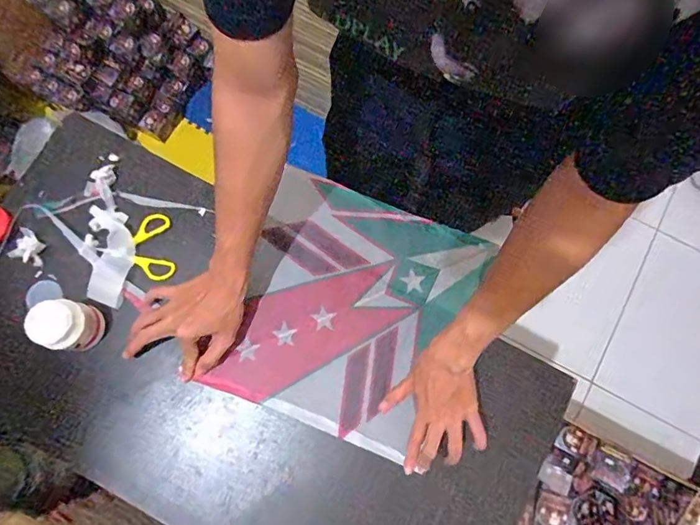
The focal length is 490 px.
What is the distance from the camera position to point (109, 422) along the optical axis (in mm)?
621

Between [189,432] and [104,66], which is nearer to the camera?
[189,432]

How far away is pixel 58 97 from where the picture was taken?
1305 millimetres

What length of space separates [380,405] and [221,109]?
1.303ft

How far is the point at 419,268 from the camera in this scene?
652mm

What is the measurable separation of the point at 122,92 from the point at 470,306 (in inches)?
47.88

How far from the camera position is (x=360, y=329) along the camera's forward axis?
0.635 metres

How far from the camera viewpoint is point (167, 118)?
1.400 meters

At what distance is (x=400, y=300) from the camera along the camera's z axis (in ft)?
2.113

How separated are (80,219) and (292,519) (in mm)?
481

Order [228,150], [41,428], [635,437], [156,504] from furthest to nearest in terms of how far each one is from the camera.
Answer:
[635,437] → [41,428] → [156,504] → [228,150]

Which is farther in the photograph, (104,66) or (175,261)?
(104,66)

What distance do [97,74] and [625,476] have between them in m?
1.523

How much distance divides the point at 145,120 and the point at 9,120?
333 millimetres

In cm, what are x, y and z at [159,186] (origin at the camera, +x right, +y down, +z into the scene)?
(-27.0, -10.8, 68.8)

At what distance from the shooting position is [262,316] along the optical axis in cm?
63.5

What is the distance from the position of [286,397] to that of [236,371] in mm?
72

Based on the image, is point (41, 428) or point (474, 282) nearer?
point (474, 282)

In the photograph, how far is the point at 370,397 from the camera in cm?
62.0

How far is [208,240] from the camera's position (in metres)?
0.658

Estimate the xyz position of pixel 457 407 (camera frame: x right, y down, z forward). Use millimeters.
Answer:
(124, 166, 557)

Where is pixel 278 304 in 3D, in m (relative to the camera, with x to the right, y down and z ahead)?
(-0.094, 0.055, 0.639)

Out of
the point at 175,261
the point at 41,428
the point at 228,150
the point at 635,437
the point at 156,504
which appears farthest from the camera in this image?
the point at 635,437
